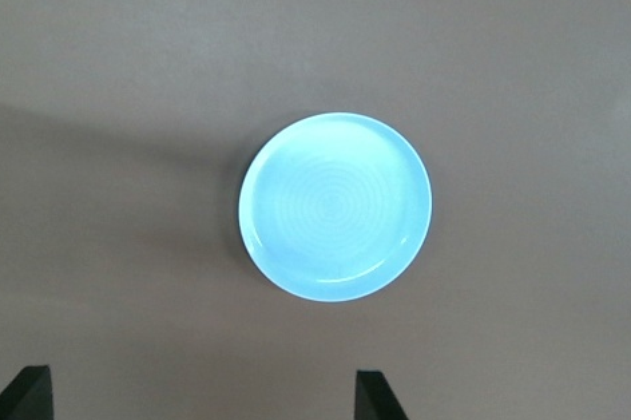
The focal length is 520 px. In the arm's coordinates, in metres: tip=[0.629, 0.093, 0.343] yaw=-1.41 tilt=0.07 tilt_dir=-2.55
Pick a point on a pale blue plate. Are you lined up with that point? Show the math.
Pale blue plate: at (336, 207)
Spot straight below the gripper: (217, 192)
Error right in the picture ≈ 0.117 m
Error up in the picture ≈ -0.017 m
Picture right, in the arm's axes = (cos(yaw), sin(yaw)) = (cos(-1.41), sin(-1.41)) = (0.160, -0.987)
Picture up, in the arm's axes = (-sin(yaw), cos(yaw)) = (0.987, 0.160)
Move = error right · picture right + error up · picture up = 0.117 · (0.160, -0.987) + (-0.017) · (0.987, 0.160) = (0.002, -0.118) m
Target = tip + move = (0.629, 0.093) + (0.002, -0.118) = (0.631, -0.025) m
Length of the move = √(0.002² + (-0.118)²) = 0.118 m
Lined up (within 0.02 m)? 0.118 ≥ 0.02, so no
